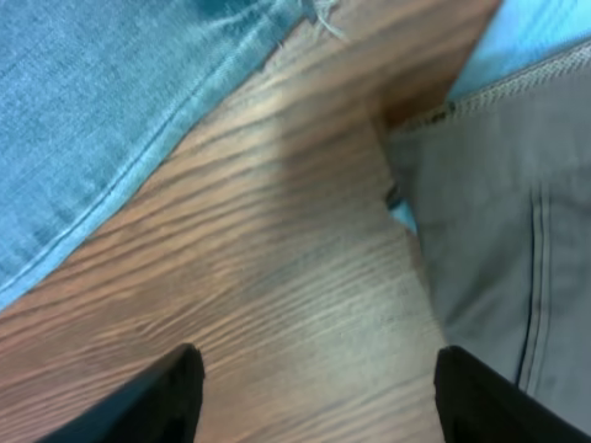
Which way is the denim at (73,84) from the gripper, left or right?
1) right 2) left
2)
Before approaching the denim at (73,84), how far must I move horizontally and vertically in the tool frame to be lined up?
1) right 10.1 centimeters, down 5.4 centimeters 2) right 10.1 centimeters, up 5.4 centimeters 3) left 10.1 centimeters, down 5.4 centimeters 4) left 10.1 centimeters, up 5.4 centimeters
4)
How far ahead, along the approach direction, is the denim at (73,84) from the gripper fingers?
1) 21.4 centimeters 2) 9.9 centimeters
2)
